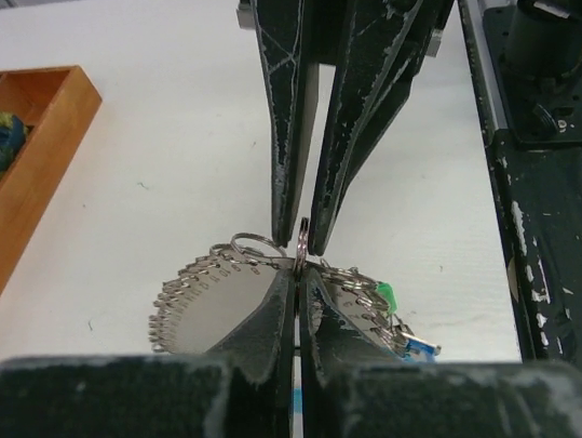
The camera sees pixel (75,43) at a depth of 57.5 centimeters.
Pixel (571,141) appears at a camera distance of 32.7 centimeters.
Looking through the camera, pixel (199,211) is about 36.9 centimeters away.
Between pixel (504,68) and pixel (75,43), the distance is 53.5 centimeters.
Between pixel (342,180) and pixel (550,117), the lens is nearest to pixel (342,180).
